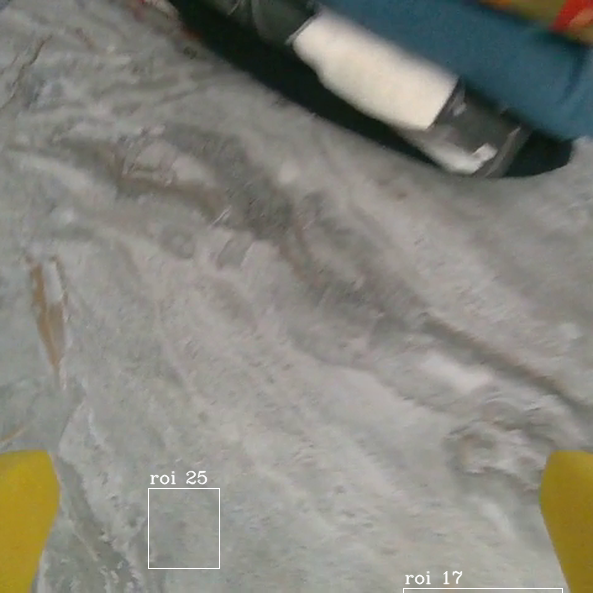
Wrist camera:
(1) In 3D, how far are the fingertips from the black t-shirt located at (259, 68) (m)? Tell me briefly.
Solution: Something like 0.245 m.
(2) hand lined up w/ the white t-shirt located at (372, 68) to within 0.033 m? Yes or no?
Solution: No
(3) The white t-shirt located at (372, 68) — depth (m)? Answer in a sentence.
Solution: Its depth is about 0.241 m.
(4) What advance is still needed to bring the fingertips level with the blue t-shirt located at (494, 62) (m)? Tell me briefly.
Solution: The blue t-shirt located at (494, 62): 0.181 m.
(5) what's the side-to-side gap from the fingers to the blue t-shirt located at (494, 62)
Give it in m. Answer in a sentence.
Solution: It's 0.092 m to the right.
